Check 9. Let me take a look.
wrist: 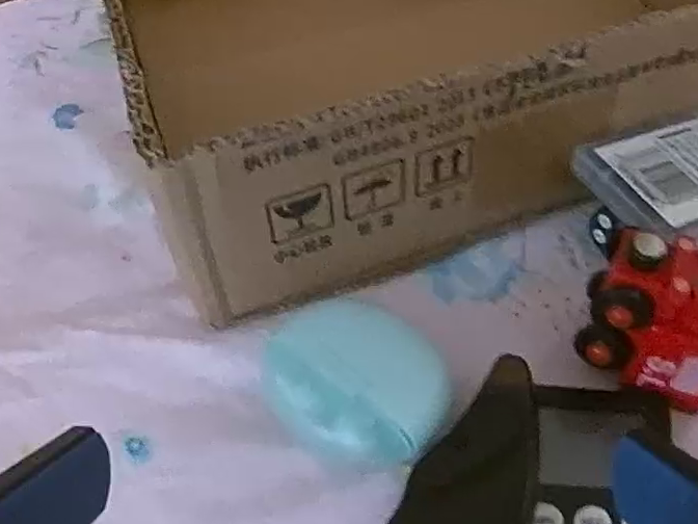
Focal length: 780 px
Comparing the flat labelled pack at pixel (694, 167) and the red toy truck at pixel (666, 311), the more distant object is the flat labelled pack.
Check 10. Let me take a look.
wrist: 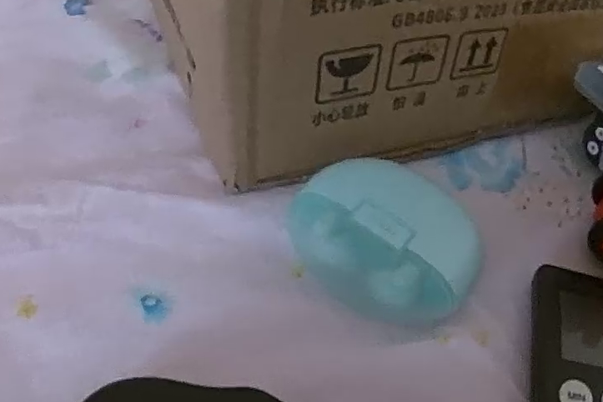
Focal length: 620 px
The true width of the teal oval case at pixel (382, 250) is 5.7 centimeters.
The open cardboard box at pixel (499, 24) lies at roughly 17.2 centimeters from the camera.
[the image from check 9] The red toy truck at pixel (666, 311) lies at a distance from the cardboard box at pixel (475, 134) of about 7.9 centimeters.
